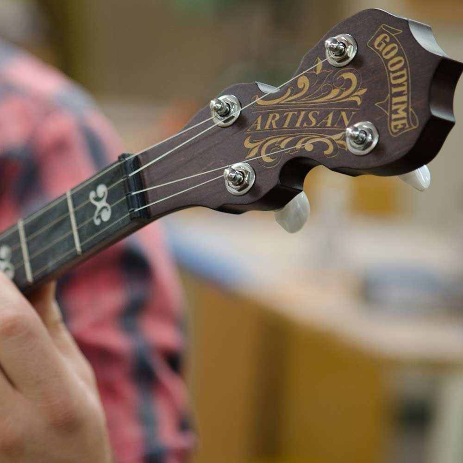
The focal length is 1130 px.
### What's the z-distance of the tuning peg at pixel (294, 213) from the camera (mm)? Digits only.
592

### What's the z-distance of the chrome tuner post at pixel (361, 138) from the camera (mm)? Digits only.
540

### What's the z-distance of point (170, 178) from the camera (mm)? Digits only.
625

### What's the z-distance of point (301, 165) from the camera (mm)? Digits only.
583

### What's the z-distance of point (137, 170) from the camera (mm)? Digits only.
632

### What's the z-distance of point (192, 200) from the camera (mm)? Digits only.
617

